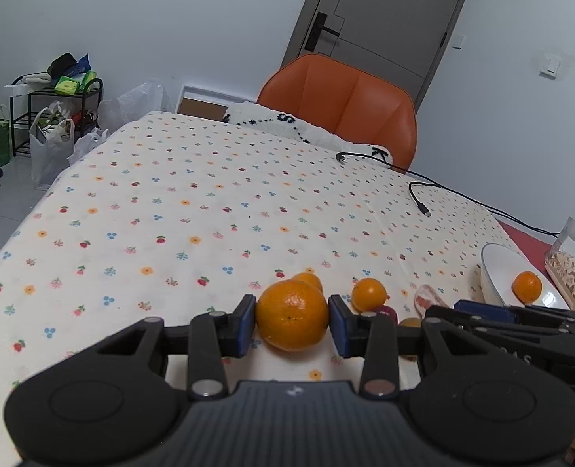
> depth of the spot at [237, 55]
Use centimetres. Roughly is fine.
Roughly 137 cm
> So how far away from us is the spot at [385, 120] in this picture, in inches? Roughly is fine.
Roughly 31 in
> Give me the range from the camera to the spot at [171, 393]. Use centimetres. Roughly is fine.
Roughly 6 cm
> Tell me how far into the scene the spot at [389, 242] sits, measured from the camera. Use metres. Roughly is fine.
Roughly 0.30 m
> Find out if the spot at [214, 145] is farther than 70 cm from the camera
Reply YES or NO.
NO
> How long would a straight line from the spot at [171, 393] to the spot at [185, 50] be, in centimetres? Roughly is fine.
Roughly 170 cm
